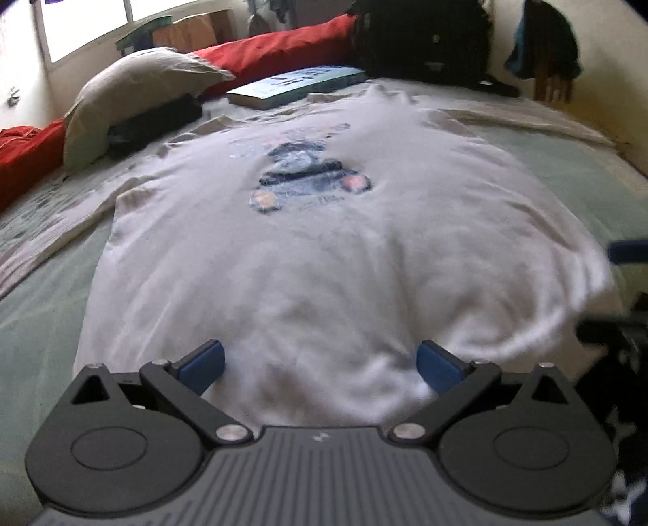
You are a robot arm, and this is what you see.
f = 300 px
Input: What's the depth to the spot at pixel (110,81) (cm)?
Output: 48.8 cm
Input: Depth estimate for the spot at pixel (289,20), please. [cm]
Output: 134.7 cm
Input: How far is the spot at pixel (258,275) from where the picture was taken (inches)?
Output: 7.2 in
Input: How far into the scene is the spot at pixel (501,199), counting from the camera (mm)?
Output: 215 mm
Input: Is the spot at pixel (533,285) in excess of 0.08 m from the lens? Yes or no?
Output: yes
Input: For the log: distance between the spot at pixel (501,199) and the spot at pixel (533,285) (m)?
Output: 0.090 m
